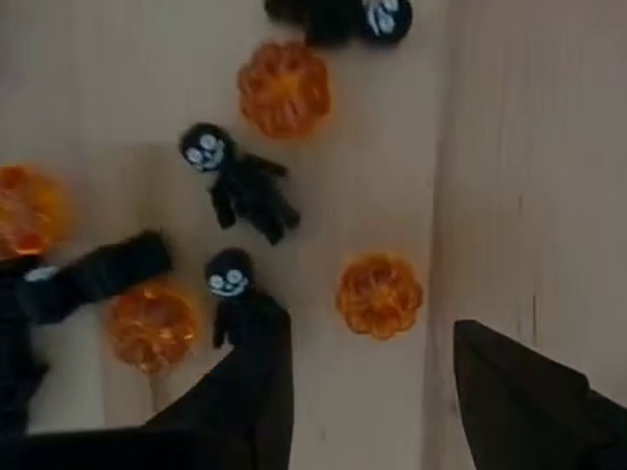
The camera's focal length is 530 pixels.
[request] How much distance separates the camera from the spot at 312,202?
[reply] Around 14cm.
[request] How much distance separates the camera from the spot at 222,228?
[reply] Around 14cm.
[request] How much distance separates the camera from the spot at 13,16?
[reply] Around 14cm.
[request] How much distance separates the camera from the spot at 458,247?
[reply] Around 14cm.
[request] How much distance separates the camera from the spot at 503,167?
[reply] Around 14cm.
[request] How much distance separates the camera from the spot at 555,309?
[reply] Around 14cm.
